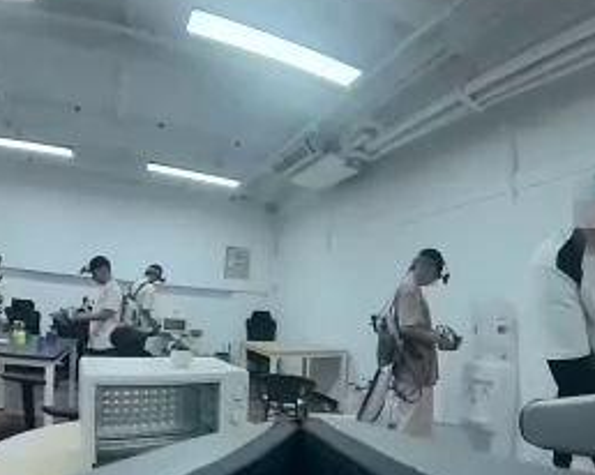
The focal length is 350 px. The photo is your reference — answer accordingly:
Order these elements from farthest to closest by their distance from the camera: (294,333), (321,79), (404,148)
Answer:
(294,333) > (404,148) > (321,79)

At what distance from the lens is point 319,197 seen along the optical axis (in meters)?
5.070

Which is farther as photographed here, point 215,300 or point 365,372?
point 215,300

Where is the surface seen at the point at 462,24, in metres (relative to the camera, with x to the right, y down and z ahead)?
(1.338, -1.738, 2.455)

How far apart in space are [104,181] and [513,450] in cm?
566.6

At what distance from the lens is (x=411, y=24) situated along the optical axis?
268.6 cm

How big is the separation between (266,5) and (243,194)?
346.8 centimetres

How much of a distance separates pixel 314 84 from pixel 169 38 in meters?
1.431

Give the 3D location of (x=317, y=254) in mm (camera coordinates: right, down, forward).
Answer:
(276, 241, 4856)

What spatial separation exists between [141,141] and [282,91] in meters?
2.050

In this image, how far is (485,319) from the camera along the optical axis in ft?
8.002

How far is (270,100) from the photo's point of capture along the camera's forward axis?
3.620 meters

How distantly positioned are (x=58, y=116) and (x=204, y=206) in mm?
2497

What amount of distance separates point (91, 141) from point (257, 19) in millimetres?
2822

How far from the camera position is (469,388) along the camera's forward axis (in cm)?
228.0

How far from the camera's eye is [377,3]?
2.516m

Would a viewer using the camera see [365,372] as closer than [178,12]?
No

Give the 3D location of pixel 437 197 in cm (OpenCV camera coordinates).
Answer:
(133.4, -39.2, 321.3)

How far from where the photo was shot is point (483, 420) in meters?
2.126

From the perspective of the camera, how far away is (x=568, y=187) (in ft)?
6.983

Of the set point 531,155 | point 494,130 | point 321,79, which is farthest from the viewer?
point 321,79

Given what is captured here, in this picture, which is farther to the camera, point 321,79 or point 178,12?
point 321,79

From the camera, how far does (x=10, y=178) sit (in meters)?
3.999
